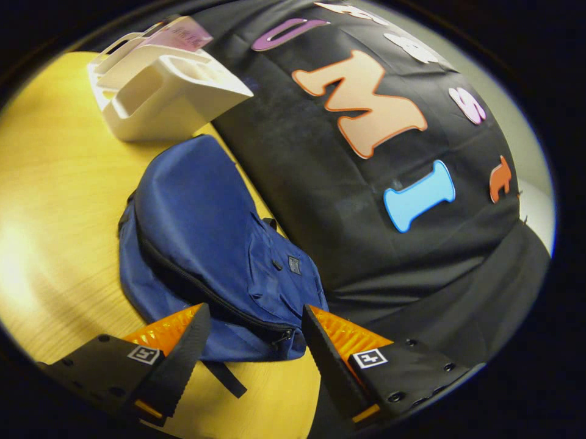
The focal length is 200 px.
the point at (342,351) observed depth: 3 inches
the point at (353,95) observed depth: 19 inches
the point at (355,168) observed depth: 22 inches
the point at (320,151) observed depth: 22 inches
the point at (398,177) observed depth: 22 inches
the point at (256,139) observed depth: 23 inches
